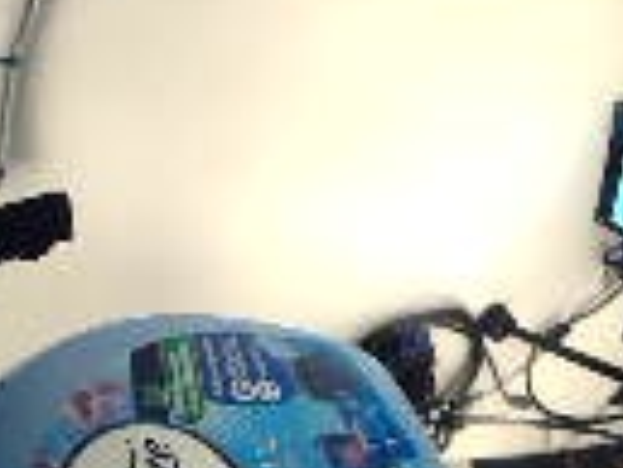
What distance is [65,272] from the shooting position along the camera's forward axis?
0.199 m

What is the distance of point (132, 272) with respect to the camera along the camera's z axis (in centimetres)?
21.1

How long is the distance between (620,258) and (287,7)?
391 millimetres

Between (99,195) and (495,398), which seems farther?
(495,398)

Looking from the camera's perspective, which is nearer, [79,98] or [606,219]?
[79,98]

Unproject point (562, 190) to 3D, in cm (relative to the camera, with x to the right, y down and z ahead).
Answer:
(20.9, -4.0, 26.2)

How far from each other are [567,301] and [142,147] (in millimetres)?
382

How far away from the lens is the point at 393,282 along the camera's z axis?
260 millimetres

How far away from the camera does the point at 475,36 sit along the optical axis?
0.204 metres

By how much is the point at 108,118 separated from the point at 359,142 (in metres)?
0.142

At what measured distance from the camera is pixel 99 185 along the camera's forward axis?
189mm

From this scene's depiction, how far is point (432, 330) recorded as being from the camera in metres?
0.286

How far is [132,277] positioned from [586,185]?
0.361 metres

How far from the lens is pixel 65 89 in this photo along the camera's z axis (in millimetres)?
166

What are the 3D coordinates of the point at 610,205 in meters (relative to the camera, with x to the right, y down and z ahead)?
(0.269, -0.030, 0.262)

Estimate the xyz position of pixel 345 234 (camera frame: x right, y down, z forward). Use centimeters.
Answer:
(2.2, 0.0, 23.8)

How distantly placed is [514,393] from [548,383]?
6.0 cm

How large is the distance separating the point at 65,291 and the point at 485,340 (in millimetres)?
336

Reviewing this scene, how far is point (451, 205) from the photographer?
0.812 ft

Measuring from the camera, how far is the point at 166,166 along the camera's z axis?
0.196 metres

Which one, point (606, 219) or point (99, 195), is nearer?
point (99, 195)
